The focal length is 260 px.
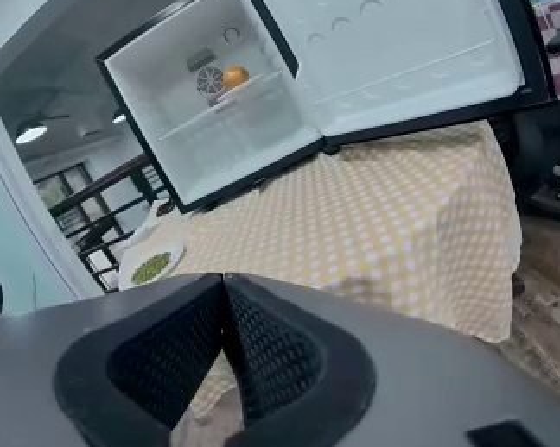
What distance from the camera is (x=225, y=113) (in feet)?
2.42

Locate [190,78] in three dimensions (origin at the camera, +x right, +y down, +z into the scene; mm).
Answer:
(-261, -433, 670)

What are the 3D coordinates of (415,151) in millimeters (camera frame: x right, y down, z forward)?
(233, -111, 422)

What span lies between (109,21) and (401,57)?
13.475 ft

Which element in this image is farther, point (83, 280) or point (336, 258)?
point (83, 280)

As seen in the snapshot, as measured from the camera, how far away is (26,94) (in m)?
2.40

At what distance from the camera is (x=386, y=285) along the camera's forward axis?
0.978 ft

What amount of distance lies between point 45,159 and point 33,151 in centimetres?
28.7

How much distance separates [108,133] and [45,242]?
321.1cm

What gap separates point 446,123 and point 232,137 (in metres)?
0.60

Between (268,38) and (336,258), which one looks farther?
(268,38)

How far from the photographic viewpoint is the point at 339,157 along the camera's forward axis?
559 millimetres

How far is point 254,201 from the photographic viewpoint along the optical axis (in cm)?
59.4

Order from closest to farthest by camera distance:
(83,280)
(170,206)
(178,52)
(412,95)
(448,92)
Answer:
(448,92), (412,95), (178,52), (170,206), (83,280)

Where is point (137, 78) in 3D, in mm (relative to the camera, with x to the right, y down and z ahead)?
(-382, -383, 559)

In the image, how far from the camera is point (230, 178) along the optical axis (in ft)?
2.11

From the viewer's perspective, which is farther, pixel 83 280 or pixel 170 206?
pixel 83 280

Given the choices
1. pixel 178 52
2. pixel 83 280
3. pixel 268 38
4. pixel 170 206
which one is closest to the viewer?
pixel 268 38

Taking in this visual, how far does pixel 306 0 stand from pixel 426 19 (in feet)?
0.68

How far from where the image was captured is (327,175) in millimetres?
525

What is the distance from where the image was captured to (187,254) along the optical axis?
20.03 inches

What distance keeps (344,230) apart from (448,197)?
135 mm

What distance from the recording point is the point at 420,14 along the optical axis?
0.902ft
